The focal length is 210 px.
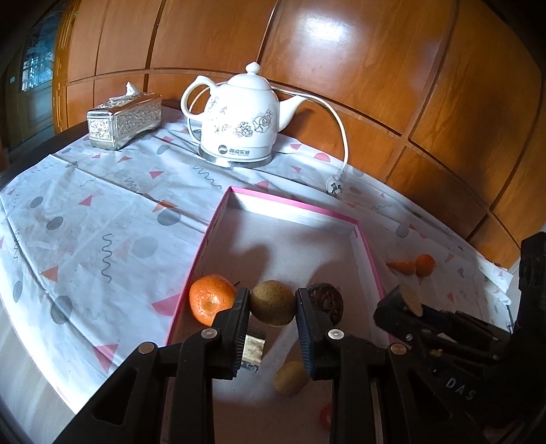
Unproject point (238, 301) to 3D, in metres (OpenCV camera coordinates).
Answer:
(-0.017, 0.033, 0.104)

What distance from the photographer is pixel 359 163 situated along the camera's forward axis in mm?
461

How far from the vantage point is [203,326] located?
0.152 meters

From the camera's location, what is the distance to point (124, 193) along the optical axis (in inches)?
9.62

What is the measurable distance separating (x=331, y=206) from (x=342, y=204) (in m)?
0.020

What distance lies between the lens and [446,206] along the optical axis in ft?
1.412

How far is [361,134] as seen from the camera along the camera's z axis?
0.415 meters

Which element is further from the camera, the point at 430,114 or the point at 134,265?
the point at 430,114

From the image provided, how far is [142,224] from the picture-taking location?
8.55 inches

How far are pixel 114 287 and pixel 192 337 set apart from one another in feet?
0.463

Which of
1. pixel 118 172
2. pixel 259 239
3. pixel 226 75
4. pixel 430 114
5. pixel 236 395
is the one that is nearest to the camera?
pixel 236 395

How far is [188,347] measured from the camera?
6.7 centimetres

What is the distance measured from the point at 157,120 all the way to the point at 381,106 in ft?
1.764

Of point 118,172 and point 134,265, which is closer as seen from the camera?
point 134,265

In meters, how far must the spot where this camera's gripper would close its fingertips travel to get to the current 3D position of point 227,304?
0.037

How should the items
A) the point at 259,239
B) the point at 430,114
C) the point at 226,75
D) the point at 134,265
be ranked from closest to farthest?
the point at 134,265 < the point at 259,239 < the point at 430,114 < the point at 226,75

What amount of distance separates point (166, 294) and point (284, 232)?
0.520 feet

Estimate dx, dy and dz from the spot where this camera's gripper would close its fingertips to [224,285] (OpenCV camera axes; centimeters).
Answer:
(-3.4, 0.1, 2.0)

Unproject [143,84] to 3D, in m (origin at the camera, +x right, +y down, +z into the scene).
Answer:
(-0.411, -0.494, 0.445)

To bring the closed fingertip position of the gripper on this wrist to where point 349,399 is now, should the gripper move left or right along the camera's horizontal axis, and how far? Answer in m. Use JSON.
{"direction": "right", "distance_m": 0.023}

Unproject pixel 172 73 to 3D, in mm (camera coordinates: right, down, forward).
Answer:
(-286, -476, 418)

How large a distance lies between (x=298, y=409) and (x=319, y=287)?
11.3 cm

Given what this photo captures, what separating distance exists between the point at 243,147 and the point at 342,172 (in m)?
0.238

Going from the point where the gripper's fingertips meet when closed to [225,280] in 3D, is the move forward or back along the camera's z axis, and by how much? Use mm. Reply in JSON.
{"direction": "forward", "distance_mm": 24}

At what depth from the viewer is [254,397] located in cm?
12.4

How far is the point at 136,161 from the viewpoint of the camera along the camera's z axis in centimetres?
31.0

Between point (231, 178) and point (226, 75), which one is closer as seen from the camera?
point (231, 178)
